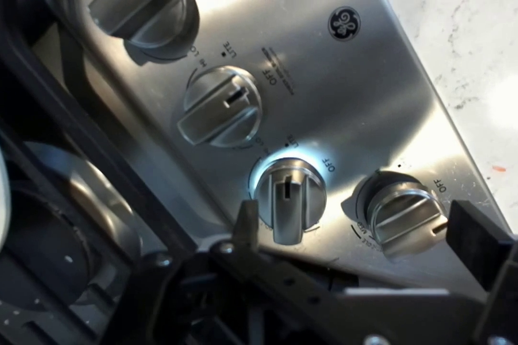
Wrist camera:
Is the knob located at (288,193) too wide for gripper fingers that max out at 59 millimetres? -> no
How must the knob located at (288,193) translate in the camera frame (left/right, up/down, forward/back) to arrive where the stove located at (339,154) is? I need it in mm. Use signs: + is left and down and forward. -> (-31, -22, 24)
